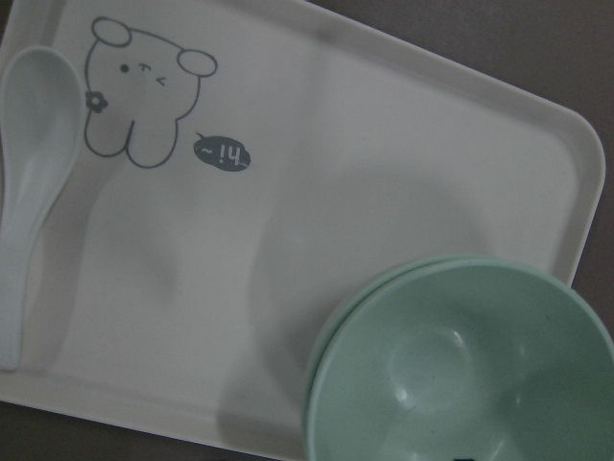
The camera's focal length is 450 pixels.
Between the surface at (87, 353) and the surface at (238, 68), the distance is 16 cm.
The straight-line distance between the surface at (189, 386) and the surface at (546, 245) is 21 cm.
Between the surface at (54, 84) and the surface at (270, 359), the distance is 16 cm.
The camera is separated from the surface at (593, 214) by 26 cm.
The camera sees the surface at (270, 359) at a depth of 24 cm.
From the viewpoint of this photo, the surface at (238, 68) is 22 cm away.
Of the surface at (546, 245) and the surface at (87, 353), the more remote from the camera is the surface at (546, 245).
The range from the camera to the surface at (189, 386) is 23 cm.
